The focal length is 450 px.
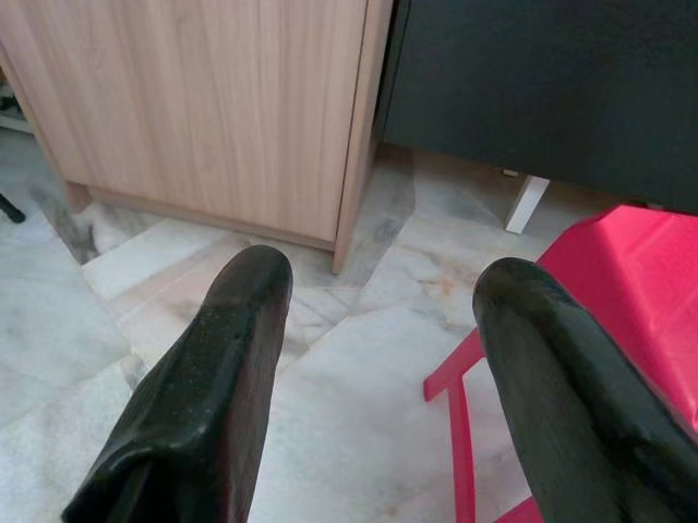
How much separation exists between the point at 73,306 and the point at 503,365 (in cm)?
84.7

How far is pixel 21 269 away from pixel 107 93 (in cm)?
37.6

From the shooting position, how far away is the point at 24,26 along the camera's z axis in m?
0.627

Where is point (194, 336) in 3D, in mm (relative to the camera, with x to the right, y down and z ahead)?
(-24, 11, 66)

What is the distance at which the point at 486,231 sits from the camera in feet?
3.398

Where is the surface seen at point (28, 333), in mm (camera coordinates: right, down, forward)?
(-530, 114, 721)

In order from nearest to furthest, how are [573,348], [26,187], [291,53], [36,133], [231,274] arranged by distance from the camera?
[573,348] < [231,274] < [291,53] < [36,133] < [26,187]

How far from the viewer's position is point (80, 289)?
0.788m

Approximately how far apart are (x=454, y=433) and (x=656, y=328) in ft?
1.117

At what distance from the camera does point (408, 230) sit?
100.1 centimetres

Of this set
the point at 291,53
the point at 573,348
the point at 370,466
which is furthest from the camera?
the point at 370,466

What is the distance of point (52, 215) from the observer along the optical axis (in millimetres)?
894

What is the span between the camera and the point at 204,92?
0.646 m

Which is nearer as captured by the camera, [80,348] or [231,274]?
[231,274]

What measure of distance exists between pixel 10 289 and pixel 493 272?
0.926 metres

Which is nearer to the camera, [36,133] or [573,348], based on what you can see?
[573,348]

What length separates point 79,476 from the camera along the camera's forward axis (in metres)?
0.593

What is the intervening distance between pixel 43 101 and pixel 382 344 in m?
0.697

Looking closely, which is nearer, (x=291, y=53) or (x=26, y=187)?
(x=291, y=53)

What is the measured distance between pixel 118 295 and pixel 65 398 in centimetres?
19.2

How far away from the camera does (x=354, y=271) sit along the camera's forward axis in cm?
89.4

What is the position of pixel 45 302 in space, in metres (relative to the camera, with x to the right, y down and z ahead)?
(-0.532, 0.066, 0.762)

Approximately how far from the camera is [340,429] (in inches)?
26.63
